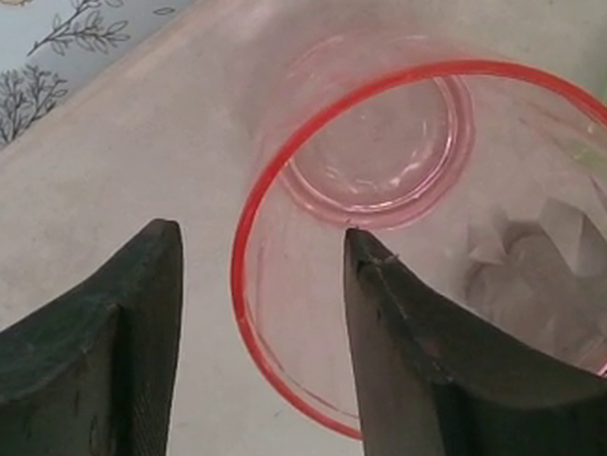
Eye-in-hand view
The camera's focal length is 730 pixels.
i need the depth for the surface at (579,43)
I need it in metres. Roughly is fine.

0.22 metres

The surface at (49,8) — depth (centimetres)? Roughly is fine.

20 centimetres

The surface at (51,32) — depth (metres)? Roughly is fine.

0.20 metres

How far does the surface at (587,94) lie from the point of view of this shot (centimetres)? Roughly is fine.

22 centimetres

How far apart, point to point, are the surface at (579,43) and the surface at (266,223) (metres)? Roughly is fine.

0.11 metres

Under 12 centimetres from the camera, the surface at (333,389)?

nope

